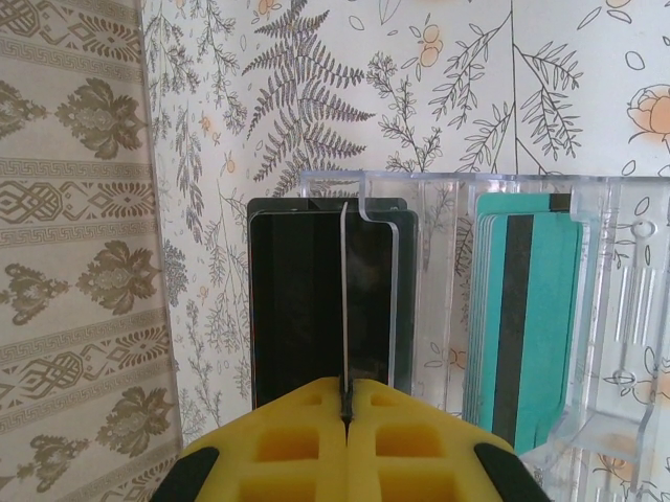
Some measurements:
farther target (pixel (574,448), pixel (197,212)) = pixel (197,212)
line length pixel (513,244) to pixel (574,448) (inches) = 5
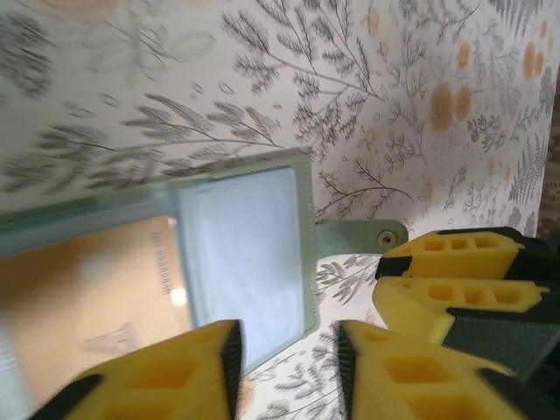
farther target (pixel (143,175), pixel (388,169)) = pixel (388,169)
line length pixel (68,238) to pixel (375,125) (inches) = 7
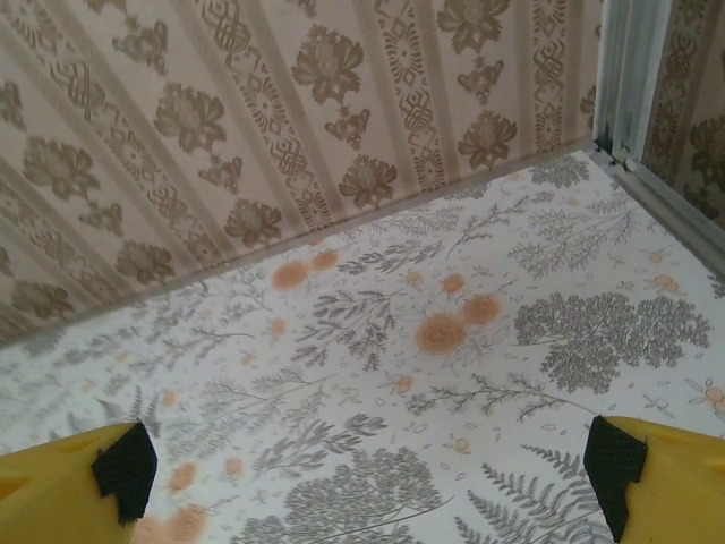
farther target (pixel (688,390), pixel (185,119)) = pixel (185,119)
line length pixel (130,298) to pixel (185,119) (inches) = 10
